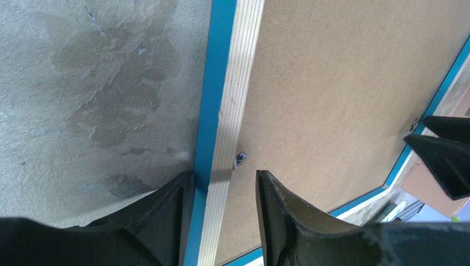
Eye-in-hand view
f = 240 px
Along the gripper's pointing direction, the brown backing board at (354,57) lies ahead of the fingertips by 0.082 meters.
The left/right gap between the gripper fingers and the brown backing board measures 0.096 meters to the right.
